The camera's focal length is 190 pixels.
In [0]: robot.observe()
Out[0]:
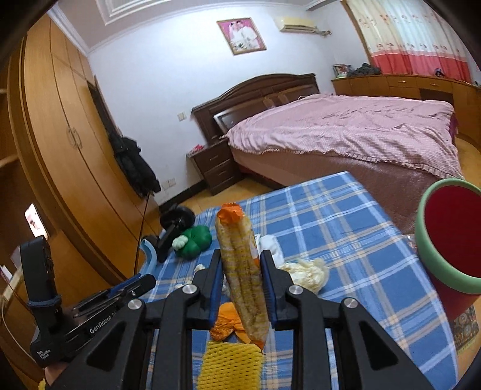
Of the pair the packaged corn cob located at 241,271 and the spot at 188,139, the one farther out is the spot at 188,139.
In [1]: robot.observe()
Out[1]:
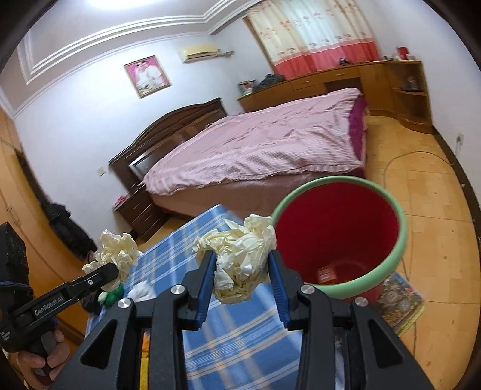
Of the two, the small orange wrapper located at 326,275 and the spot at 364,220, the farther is the small orange wrapper located at 326,275.
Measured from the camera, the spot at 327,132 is 65.5 centimetres away.
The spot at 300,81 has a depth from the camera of 228.5 centimetres.
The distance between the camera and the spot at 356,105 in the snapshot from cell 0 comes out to 129.8 centimetres.
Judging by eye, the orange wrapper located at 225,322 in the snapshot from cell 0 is 20.7 centimetres from the camera.
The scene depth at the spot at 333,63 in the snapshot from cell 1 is 193.4 centimetres.
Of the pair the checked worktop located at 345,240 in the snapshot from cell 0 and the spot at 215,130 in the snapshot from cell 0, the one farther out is the spot at 215,130 in the snapshot from cell 0.
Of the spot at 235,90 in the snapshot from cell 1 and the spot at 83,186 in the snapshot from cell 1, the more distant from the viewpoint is the spot at 235,90 in the snapshot from cell 1.
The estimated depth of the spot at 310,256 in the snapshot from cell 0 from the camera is 26.9 centimetres.
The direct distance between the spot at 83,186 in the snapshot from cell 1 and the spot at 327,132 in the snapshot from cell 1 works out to 238.0 centimetres.
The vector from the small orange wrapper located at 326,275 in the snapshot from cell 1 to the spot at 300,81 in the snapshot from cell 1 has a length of 294.8 centimetres.
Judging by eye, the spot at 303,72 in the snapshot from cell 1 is 225.4 centimetres from the camera.
